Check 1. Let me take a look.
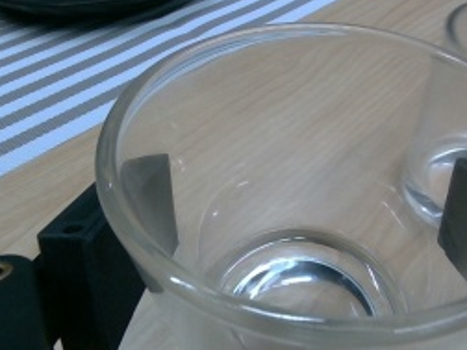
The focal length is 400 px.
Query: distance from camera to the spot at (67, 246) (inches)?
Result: 2.7 inches
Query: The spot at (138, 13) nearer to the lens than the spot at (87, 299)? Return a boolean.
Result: False
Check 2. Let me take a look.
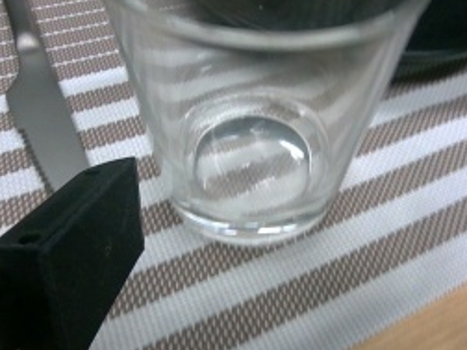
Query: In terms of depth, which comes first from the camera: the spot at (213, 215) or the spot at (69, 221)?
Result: The spot at (69, 221)
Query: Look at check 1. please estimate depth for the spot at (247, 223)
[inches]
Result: 6.1 inches
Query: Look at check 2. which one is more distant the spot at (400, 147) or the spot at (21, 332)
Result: The spot at (400, 147)
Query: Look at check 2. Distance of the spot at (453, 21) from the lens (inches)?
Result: 7.5 inches
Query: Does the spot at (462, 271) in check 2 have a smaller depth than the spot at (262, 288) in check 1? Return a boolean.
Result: True
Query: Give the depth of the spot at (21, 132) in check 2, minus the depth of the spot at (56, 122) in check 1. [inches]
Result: -3.2 inches
